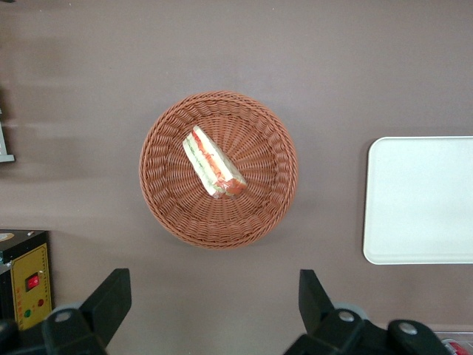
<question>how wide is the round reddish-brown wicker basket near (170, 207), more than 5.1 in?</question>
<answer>yes</answer>
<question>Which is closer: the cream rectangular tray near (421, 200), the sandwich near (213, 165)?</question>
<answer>the sandwich</answer>
